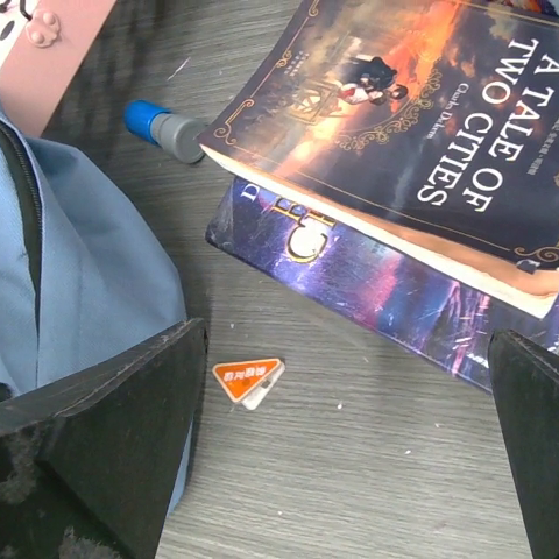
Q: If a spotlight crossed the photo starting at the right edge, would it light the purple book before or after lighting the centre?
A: before
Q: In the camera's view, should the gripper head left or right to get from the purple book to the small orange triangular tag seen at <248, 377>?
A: left
